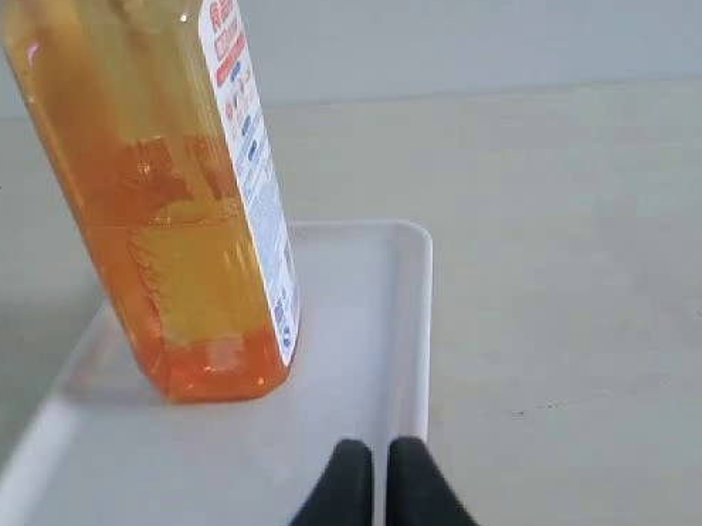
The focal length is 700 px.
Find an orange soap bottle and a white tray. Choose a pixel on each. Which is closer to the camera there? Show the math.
Orange soap bottle: pixel (168, 203), depth: about 28.9 cm
White tray: pixel (148, 487), depth: about 32.5 cm
Depths: 28.9 < 32.5
Closer to the camera: orange soap bottle
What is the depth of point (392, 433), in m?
0.34
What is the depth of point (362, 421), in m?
0.34
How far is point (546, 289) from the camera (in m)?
0.41
